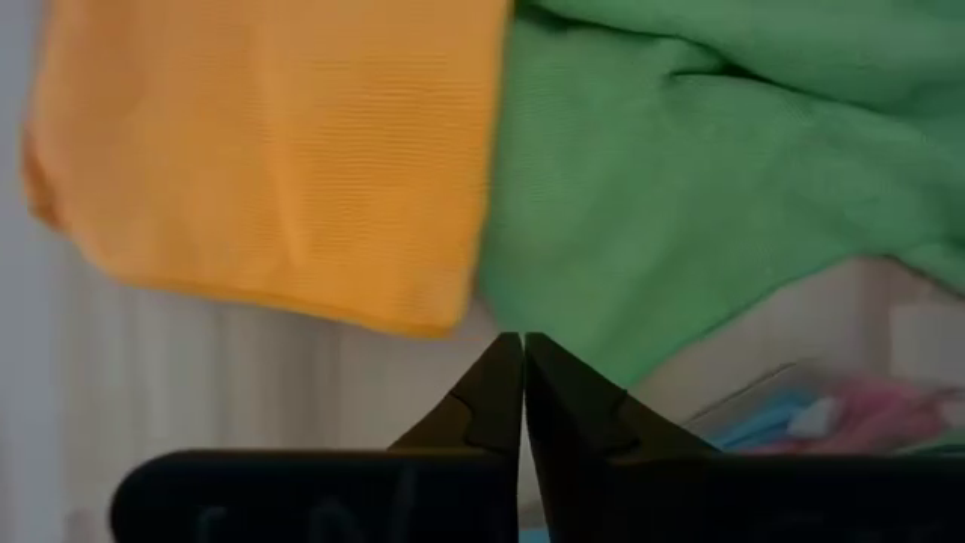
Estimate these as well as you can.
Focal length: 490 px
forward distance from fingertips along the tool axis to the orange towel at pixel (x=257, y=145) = 7.8cm
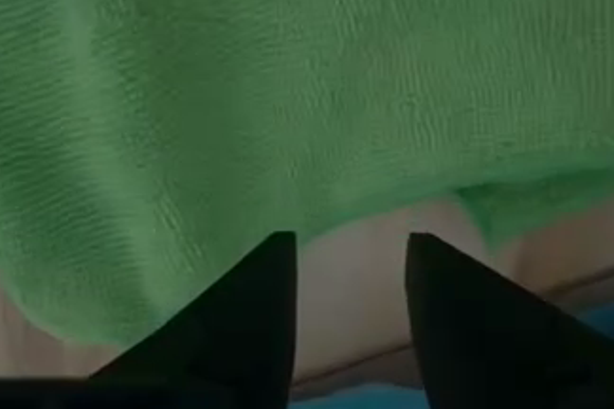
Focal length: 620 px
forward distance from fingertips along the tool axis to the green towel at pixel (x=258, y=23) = 3.3cm
